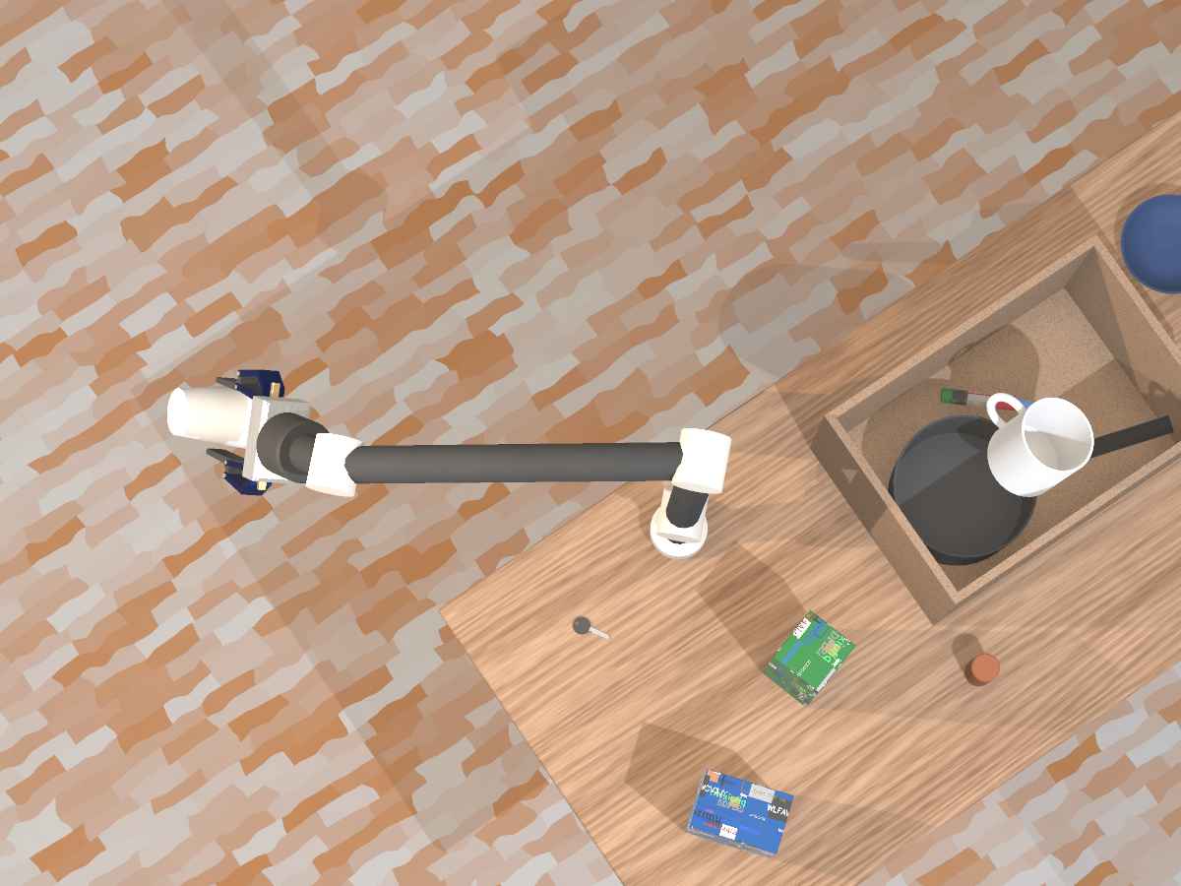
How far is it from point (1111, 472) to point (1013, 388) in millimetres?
155

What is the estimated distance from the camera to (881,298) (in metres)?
4.58

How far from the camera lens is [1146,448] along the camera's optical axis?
3639mm

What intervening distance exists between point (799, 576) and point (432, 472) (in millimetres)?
644

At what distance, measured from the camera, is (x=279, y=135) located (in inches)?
181.81

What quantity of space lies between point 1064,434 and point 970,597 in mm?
218

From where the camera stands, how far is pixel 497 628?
3.60 m

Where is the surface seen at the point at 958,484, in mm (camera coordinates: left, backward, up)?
(-443, -3627, -50)

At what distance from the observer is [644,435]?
178.81 inches

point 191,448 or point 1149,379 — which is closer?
point 1149,379

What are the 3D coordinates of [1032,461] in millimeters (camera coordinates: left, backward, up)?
(-503, -3423, -21)

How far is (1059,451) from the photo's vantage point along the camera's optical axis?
11.559 ft

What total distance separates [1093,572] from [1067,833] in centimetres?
93.4

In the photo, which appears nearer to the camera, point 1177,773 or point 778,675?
point 778,675

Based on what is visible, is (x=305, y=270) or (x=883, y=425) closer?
(x=883, y=425)

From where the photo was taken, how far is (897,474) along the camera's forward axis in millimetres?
3628

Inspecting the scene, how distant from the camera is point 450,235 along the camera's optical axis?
459.2cm
